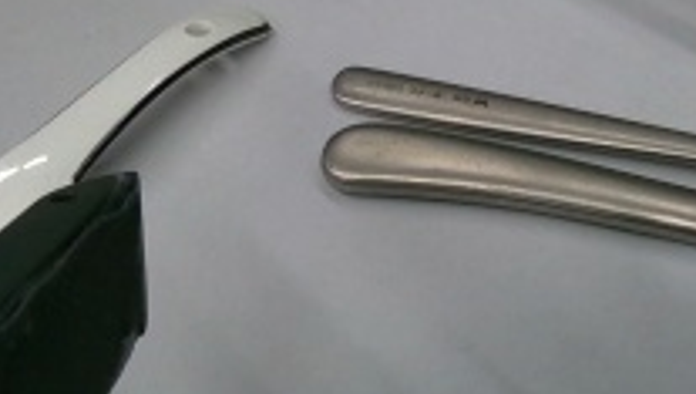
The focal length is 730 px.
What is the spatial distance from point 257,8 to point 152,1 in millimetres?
30

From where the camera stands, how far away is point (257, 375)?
137 millimetres

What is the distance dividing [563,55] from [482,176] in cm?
4.7

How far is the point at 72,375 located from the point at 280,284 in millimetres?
77

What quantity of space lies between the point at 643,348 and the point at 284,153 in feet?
0.280

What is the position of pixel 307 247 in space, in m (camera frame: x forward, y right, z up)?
(0.153, -0.008, -0.010)

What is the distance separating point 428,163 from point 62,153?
0.078m

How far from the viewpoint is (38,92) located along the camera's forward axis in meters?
0.185

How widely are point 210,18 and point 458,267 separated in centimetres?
8.9

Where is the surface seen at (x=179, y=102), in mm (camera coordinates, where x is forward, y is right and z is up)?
(180, -41, 23)

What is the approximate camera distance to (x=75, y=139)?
15.6 centimetres

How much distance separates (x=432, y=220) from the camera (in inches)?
6.07

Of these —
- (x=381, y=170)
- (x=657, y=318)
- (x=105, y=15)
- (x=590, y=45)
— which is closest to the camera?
(x=657, y=318)

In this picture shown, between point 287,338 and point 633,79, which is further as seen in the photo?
point 633,79

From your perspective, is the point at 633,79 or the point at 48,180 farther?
the point at 633,79

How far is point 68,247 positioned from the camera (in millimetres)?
72

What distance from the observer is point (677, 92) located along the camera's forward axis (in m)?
0.170

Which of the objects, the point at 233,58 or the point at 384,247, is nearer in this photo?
the point at 384,247

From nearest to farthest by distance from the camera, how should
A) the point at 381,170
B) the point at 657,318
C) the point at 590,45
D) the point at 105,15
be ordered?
1. the point at 657,318
2. the point at 381,170
3. the point at 590,45
4. the point at 105,15

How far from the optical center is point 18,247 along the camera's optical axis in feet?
0.235

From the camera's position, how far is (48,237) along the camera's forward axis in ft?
0.239

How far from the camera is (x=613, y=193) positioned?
0.491 feet

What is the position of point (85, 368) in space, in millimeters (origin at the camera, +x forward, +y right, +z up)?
(75, -26, -17)
